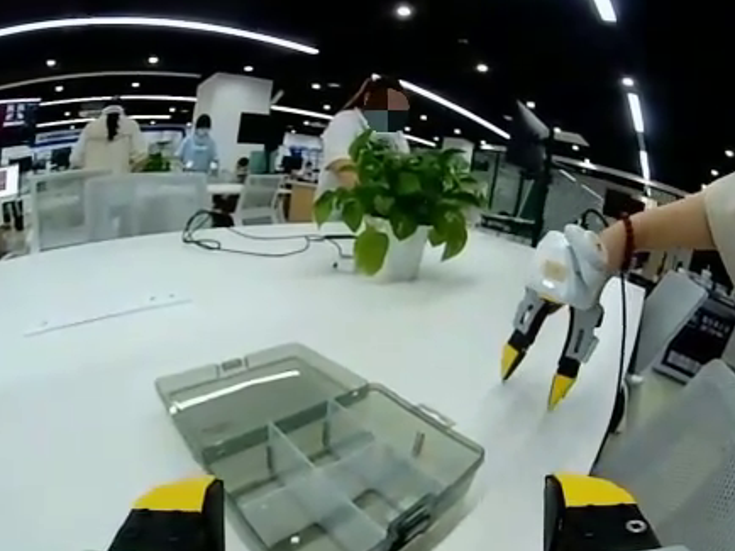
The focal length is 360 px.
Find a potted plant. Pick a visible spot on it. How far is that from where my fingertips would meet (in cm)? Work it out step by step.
Where the fingertips would meet: pixel (390, 491), depth ≈ 11.6 cm
Potted plant: pixel (408, 202), depth ≈ 67.2 cm
Ahead = object depth − fingertip depth = 67.2 − 11.6 = 55.6 cm
Right of the fingertips ≈ 5.2 cm
Down from the fingertips ≈ -29.6 cm
Total distance = √(ahead² + right² + down²) = √(55.6² + 5.2² + (-29.6)²) = 63.2 cm
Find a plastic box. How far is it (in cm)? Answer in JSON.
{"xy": [336, 470], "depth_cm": 26.0}
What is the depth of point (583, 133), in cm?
443.5
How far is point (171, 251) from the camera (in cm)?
76.2
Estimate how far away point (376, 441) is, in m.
0.232
